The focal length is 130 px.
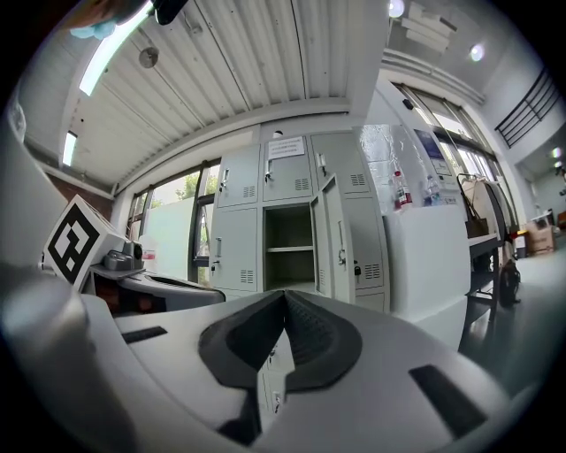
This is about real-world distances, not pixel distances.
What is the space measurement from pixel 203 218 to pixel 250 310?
75.30 inches

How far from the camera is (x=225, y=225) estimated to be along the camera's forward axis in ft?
2.296

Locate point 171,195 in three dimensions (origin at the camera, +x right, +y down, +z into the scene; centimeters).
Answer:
(-212.7, -56.7, 202.9)

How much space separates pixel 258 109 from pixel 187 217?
5.979 ft

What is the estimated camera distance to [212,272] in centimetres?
64.9

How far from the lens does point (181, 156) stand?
65.47 inches

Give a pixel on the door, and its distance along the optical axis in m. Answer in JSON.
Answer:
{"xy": [334, 234], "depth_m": 0.430}

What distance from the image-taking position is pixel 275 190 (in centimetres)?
69.0

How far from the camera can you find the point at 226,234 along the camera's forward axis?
2.249ft

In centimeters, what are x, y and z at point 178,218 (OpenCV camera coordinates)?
(-168.1, -9.9, 178.3)

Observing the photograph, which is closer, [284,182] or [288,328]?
[288,328]

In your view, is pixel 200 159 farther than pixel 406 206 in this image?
Yes

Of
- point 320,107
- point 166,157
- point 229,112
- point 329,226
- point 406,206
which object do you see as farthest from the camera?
point 166,157

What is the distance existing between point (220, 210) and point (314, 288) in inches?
26.36

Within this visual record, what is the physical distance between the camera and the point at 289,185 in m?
0.681

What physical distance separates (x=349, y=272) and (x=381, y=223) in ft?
1.266

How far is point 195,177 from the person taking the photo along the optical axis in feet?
6.388

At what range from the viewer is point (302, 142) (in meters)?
0.731
